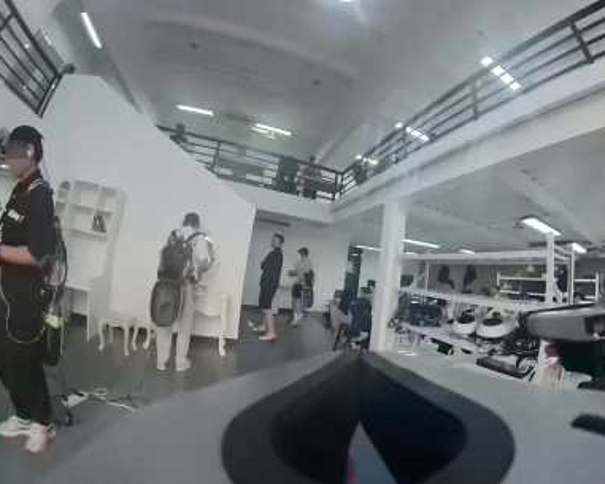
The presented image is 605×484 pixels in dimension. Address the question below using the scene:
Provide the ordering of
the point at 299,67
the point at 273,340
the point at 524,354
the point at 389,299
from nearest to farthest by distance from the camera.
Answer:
the point at 524,354 → the point at 389,299 → the point at 273,340 → the point at 299,67

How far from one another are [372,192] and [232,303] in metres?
2.85

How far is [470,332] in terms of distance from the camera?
6.036ft

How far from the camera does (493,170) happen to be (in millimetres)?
1782

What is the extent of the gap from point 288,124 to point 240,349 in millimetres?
6963

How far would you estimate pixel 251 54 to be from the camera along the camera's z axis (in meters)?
5.12

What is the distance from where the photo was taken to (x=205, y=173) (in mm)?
3520

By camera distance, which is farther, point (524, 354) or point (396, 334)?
point (396, 334)

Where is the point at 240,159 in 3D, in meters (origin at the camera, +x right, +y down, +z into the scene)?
(-1.485, -1.908, 5.524)

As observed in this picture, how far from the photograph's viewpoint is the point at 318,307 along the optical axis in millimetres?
6276

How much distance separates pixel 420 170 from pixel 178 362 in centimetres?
364.2

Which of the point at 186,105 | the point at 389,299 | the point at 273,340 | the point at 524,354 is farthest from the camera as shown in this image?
the point at 186,105

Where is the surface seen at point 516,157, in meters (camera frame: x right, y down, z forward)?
(1.796, -0.742, 1.466)

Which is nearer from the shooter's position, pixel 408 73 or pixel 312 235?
pixel 408 73

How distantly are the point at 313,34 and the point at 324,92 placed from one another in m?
1.78

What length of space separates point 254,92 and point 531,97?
22.721ft

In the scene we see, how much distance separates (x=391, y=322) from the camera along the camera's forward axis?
2.87 meters

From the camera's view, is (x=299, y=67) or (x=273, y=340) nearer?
(x=273, y=340)

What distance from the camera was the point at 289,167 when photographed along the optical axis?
5760 millimetres

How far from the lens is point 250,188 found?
16.844 ft

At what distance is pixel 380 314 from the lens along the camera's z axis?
3.03 metres

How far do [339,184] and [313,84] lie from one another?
285.5cm

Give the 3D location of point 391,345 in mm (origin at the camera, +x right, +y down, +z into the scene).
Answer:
(1175, 1445, 2989)
